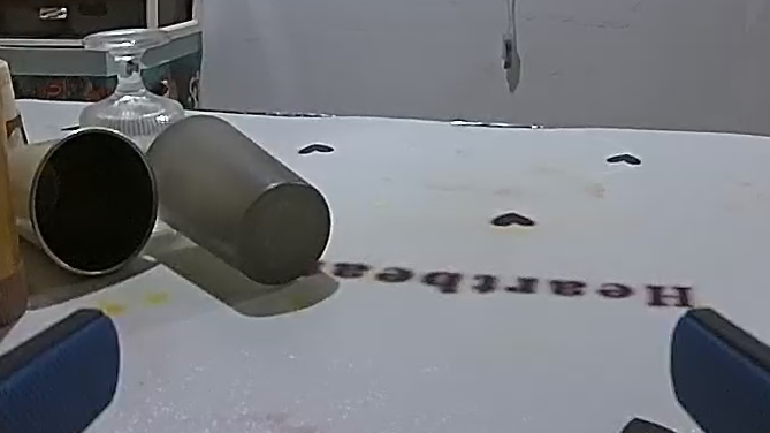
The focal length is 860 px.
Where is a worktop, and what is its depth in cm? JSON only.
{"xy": [498, 410], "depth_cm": 32.4}
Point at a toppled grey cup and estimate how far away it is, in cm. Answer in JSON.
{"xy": [241, 214], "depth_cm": 42.3}
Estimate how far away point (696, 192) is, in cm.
57.9
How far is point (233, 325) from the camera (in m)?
0.40
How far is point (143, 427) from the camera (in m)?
0.31
